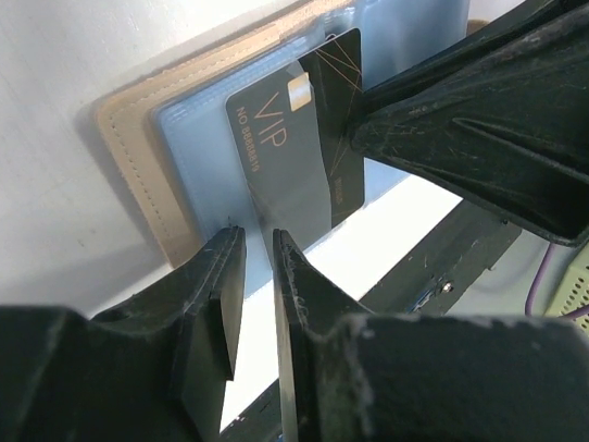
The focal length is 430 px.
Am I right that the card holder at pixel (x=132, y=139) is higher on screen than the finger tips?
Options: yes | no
yes
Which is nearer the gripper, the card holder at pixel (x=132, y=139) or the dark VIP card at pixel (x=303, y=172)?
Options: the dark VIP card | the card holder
the dark VIP card
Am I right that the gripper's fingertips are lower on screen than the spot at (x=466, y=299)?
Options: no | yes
no
